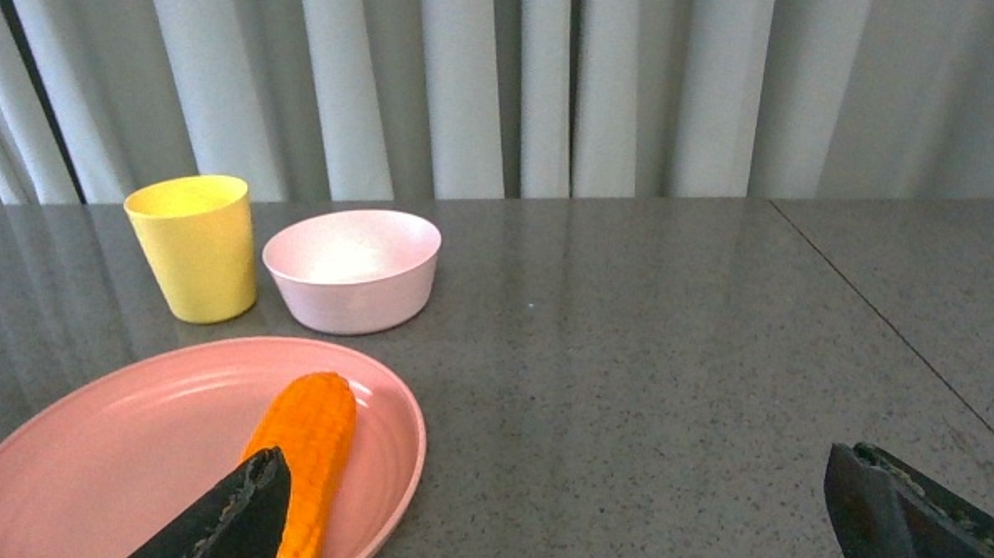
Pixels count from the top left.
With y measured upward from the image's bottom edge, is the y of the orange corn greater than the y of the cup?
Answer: no
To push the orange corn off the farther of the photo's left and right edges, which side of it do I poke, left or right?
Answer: left
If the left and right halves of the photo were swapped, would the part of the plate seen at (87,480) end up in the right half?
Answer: yes
